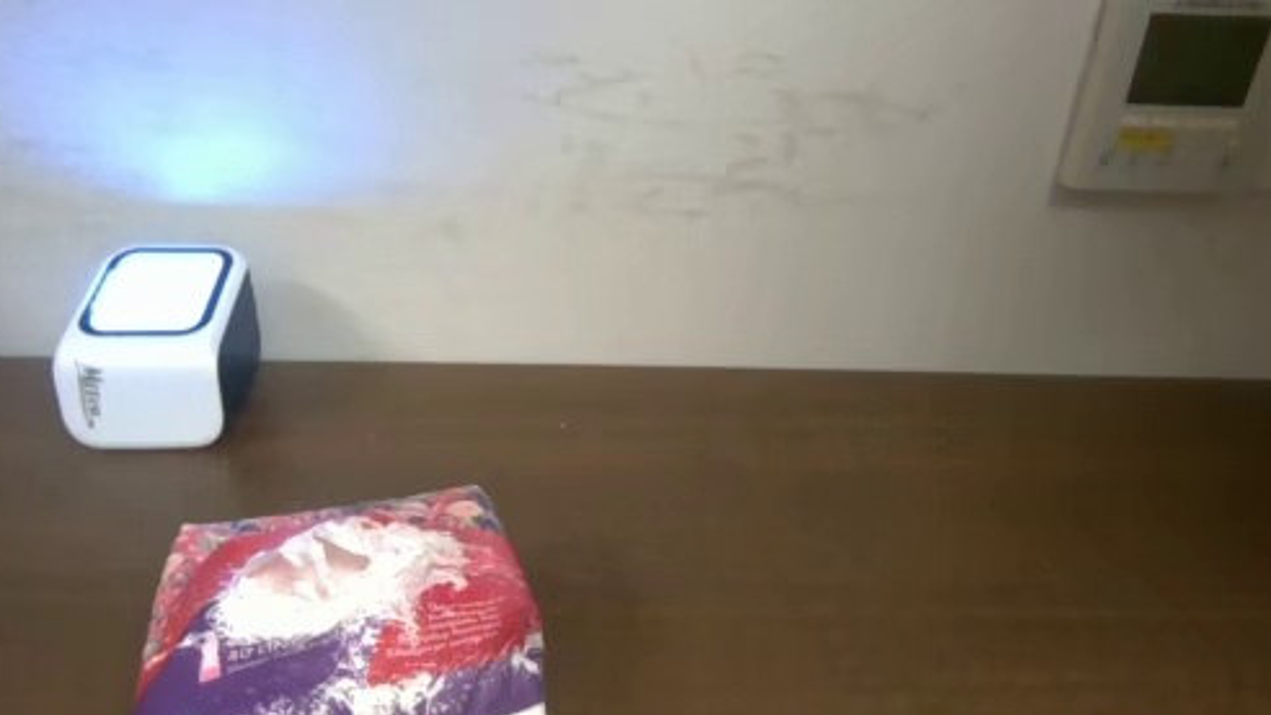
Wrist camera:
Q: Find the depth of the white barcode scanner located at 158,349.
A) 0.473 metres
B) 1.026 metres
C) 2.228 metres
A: A
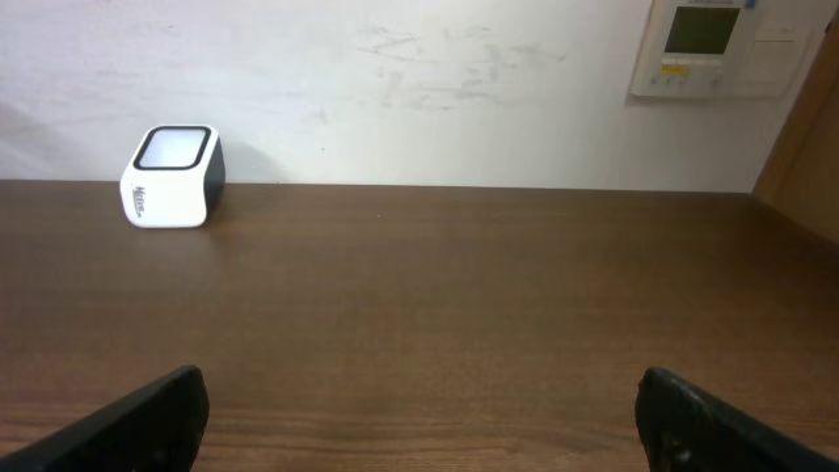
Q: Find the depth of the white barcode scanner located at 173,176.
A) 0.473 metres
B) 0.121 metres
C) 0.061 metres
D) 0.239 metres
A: A
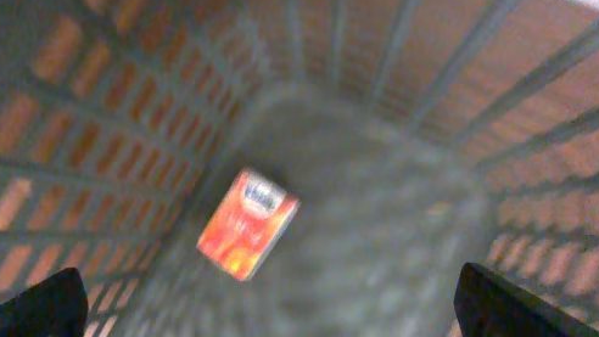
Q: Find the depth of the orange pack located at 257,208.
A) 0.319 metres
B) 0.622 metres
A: A
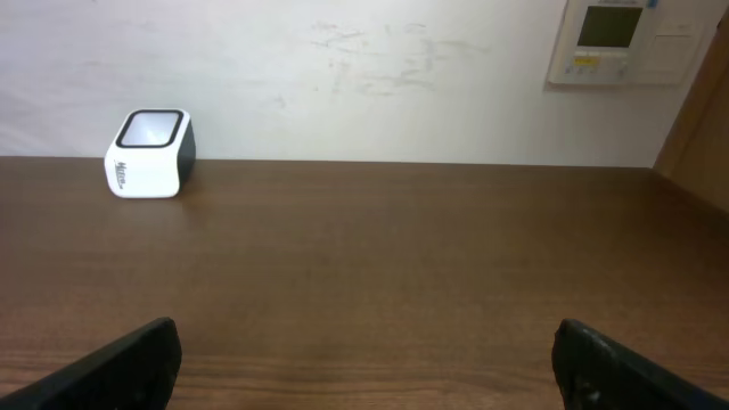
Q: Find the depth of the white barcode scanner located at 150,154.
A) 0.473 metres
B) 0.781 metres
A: A
